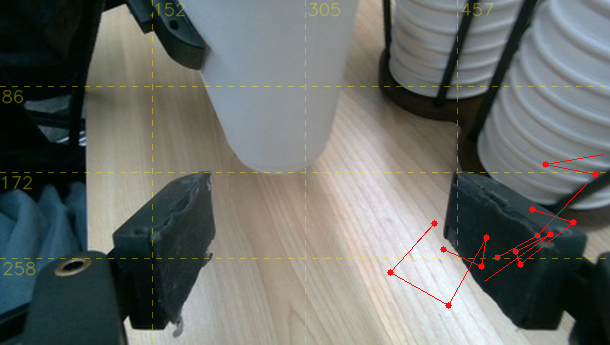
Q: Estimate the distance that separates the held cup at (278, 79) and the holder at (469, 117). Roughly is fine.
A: roughly 160 mm
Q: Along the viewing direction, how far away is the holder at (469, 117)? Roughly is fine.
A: roughly 223 mm
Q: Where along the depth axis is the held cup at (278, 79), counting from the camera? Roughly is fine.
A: roughly 128 mm
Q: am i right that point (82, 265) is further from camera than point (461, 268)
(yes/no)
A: no
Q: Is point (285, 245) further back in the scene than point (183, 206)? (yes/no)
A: yes
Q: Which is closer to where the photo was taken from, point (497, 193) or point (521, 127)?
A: point (497, 193)
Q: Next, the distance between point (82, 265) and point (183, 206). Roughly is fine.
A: roughly 23 mm
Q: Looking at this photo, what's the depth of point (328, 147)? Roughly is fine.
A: roughly 244 mm
